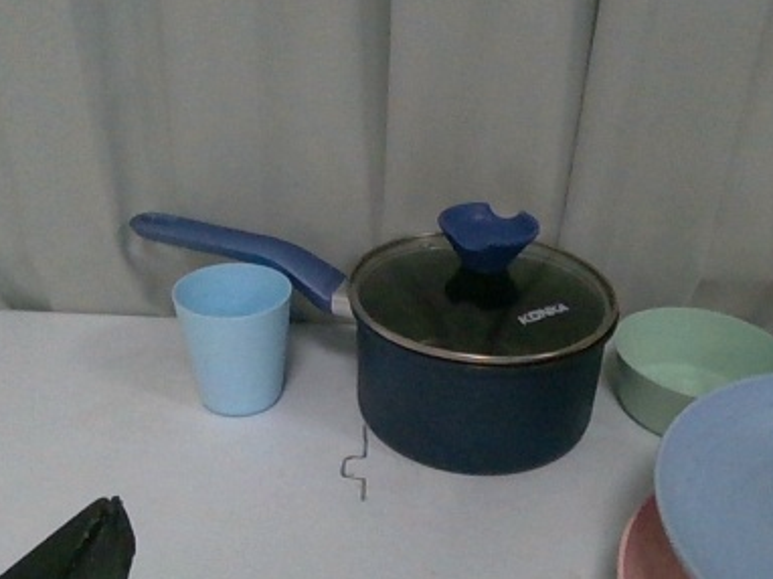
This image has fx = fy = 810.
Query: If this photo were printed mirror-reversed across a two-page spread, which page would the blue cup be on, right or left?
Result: right
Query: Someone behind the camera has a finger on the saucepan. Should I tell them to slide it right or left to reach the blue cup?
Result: left
